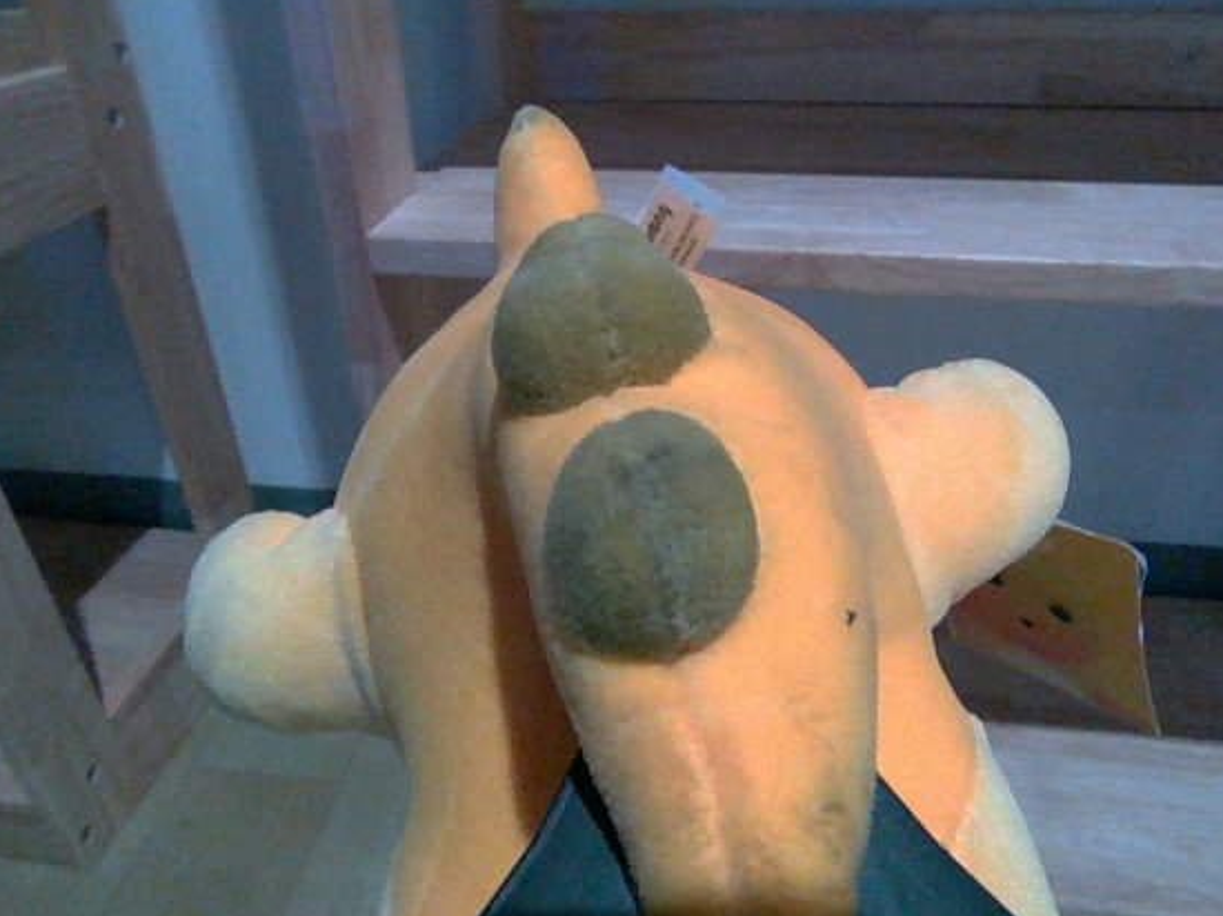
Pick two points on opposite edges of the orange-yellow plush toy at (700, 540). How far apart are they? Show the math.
Real size ≈ 15.4 cm
Edges: (219, 539), (1031, 542)
Apparent size = √((1031 - 219)² + (542 - 539)²) = 812 px
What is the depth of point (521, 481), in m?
0.074
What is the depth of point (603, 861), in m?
0.066
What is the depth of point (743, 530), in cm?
6.7
